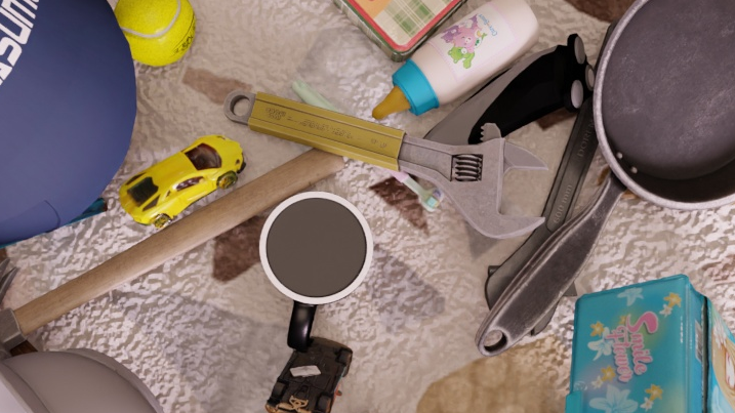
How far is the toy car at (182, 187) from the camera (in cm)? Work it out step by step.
Edges: (126, 213), (240, 145)
True size across the view: about 10.5 cm
Size in the image = sqrt((240 - 126)^2 + (213 - 145)^2) = 133 px
Focal length: about 940 px
Distance from the camera = focal length * true size / size in the image = 940 * 10.5 / 133 = 74.2 cm
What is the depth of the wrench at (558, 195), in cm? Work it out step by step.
Edges: (594, 74), (486, 301)
True size across the view: about 20.3 cm
Size in the image = sqrt((594 - 486)^2 + (301 - 74)^2) = 251 px
Distance from the camera = focal length * true size / size in the image = 940 * 20.3 / 251 = 76.0 cm
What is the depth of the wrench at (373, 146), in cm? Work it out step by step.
Edges: (238, 91), (538, 226)
True size across the view: about 25.6 cm
Size in the image = sqrt((538 - 238)^2 + (226 - 91)^2) = 329 px
Distance from the camera = focal length * true size / size in the image = 940 * 25.6 / 329 = 73.1 cm
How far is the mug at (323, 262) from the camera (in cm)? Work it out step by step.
Edges: (306, 191), (306, 351)
True size across the view: about 12.2 cm
Size in the image = 351 - 191 = 160 px
Distance from the camera = focal length * true size / size in the image = 940 * 12.2 / 160 = 71.7 cm
